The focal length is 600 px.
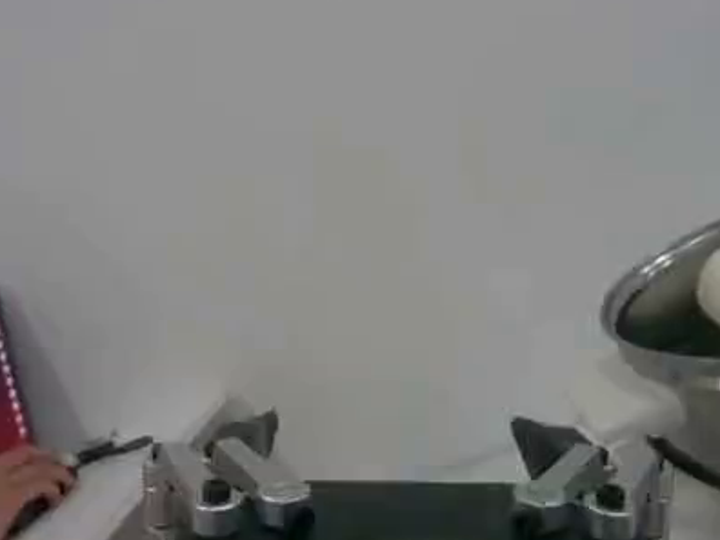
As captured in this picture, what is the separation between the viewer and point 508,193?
677mm

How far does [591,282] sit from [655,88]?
0.217 metres

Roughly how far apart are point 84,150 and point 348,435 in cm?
49.9

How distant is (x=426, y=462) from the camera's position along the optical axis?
2.443ft

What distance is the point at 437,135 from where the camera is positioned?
2.241 feet

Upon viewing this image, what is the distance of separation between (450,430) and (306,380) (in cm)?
19.0

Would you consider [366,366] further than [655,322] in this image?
Yes

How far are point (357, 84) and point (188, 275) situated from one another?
320mm

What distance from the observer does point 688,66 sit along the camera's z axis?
2.029 feet

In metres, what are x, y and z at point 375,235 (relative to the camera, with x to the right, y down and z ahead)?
(0.019, -0.041, 0.716)

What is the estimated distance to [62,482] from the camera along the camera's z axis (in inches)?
24.35

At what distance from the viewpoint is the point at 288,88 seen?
712 mm

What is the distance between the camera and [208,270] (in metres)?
0.770

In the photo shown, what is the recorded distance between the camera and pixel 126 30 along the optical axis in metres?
0.743

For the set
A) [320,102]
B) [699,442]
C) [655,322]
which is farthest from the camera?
[320,102]

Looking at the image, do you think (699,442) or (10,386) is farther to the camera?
(10,386)

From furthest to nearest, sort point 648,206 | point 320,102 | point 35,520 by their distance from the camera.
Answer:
point 320,102, point 648,206, point 35,520

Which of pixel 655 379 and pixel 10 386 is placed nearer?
pixel 655 379

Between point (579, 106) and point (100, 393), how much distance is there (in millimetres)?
715

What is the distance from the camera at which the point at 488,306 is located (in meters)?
0.702

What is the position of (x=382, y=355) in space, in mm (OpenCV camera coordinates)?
(28, 105, 737)

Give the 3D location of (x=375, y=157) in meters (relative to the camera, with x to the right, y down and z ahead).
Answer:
(0.018, -0.131, 0.702)

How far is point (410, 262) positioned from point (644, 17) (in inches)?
14.12
